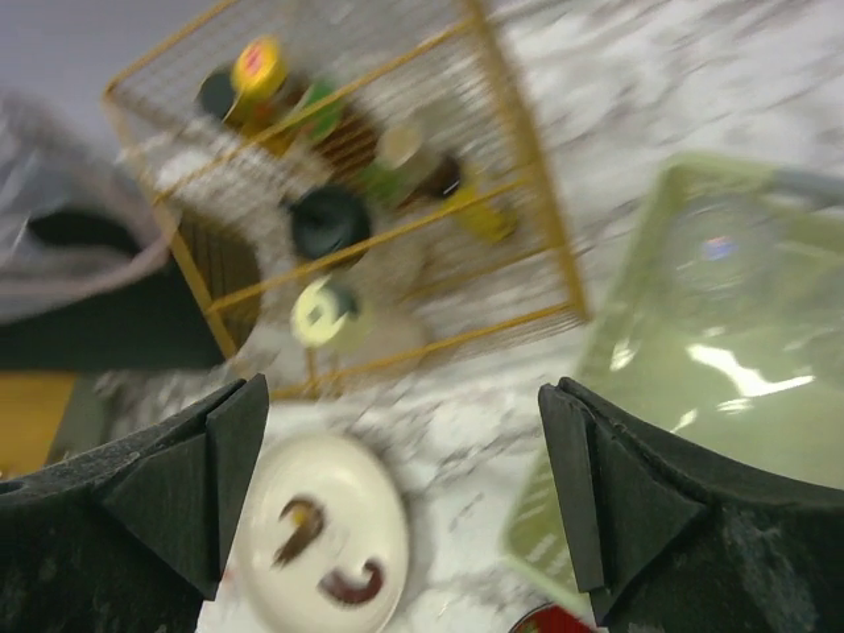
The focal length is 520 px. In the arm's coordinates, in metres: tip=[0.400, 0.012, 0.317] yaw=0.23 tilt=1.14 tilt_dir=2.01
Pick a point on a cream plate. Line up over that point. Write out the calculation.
Cream plate: pixel (331, 489)
Where the gripper would land: (582, 418)
Error right in the picture ≈ -0.243 m
Error up in the picture ≈ -0.060 m
Picture right, in the arm's axes = (cos(yaw), sin(yaw)) = (cos(0.23), sin(0.23)) = (0.974, 0.228)
Picture up, in the arm's axes = (-sin(yaw), cos(yaw)) = (-0.228, 0.974)
Move = error right × picture right + error up × picture up = -0.243 × (0.974, 0.228) + (-0.060) × (-0.228, 0.974) = (-0.223, -0.114) m
New position = tip + move = (0.400, 0.012) + (-0.223, -0.114) = (0.177, -0.102) m
Length of the move = √((-0.223)² + (-0.114)²) = 0.250 m
Lined up before moving (within 0.02 m)? 0.250 ≥ 0.02, so no
